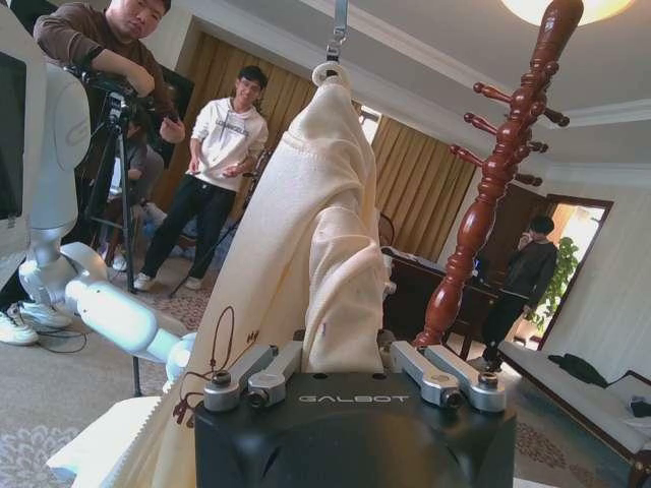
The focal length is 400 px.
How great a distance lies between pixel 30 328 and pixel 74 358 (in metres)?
0.24

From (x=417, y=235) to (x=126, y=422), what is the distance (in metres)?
5.09

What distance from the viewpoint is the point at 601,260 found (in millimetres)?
4035

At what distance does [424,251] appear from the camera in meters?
5.54

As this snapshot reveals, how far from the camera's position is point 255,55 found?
459.3 centimetres

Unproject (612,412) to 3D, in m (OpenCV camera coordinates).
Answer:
(2.128, 1.213, 2.875)

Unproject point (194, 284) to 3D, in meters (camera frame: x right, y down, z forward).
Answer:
(-1.013, 0.305, 3.200)

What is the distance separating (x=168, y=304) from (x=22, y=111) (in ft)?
8.44

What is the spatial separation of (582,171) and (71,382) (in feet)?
17.29

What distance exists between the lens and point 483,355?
407.0 cm

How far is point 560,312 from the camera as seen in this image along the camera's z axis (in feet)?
14.04

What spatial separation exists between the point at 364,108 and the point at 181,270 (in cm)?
316.0

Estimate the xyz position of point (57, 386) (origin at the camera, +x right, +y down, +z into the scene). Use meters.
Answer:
(-1.071, 0.573, 1.603)

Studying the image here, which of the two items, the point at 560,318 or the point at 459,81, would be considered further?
the point at 560,318

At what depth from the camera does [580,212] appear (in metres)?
4.50

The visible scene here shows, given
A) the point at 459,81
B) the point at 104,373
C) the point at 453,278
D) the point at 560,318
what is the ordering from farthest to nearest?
1. the point at 560,318
2. the point at 459,81
3. the point at 104,373
4. the point at 453,278

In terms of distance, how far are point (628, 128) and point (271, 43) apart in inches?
132.41

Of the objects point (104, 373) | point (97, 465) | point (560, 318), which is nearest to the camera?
point (97, 465)

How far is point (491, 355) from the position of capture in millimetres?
3953

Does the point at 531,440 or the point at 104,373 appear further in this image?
the point at 531,440

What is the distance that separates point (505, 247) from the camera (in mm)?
4979

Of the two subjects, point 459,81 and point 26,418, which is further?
point 459,81

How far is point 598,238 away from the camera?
13.586 feet
